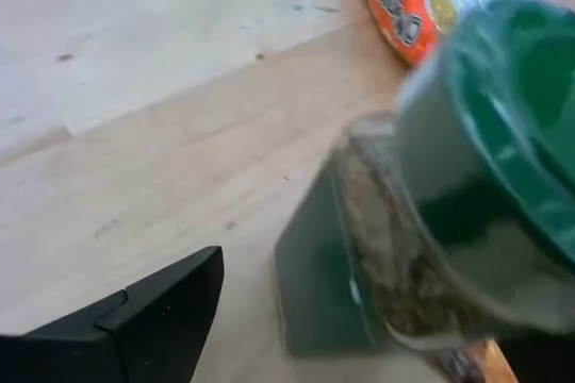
[INFO] the orange ramen packet lateral side vs the fingertips: right
[INFO] the orange ramen packet along-axis offset from the fingertips: 9.8 centimetres
